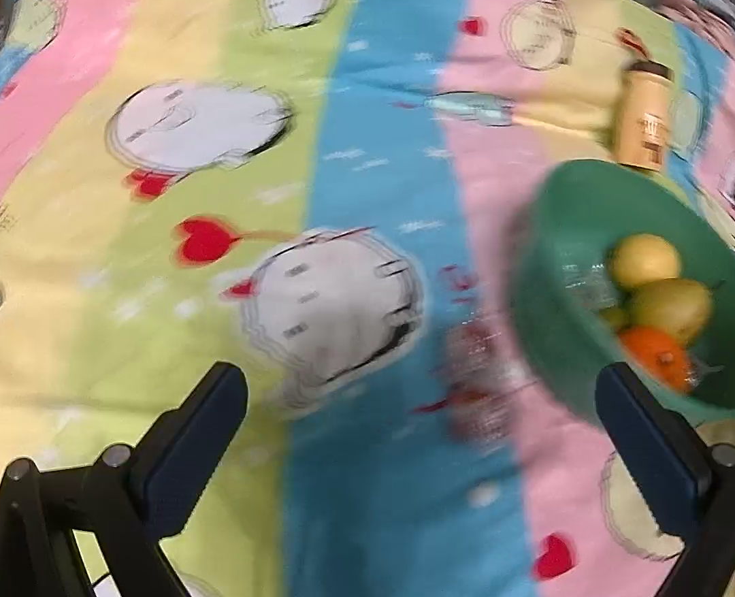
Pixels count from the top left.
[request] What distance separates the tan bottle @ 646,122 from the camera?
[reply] 381 mm.
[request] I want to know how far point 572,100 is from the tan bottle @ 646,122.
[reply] 99 mm.
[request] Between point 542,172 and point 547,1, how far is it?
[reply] 210 mm.
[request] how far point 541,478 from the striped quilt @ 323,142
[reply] 295 mm.
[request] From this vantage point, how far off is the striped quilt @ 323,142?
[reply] 332 mm.
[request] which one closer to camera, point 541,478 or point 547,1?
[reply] Point 541,478.
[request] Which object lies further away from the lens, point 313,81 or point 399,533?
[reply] Point 313,81.
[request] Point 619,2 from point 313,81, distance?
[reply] 423 mm.
